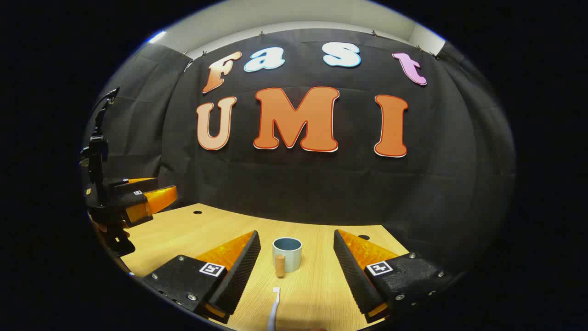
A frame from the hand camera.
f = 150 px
[request] Work out how far the short wooden handle at [280, 265] is from the camera's viewpoint. Give it in centimeters.
[reply] 27.0 centimeters
[request] Find the distance between the surface at [313, 106] and the short wooden handle at [280, 265]. Give it in centimeters.
[reply] 61.9 centimeters
[request] Quick sanity check: the surface at [226, 116] more than 45 centimeters out from the camera?
[reply] yes
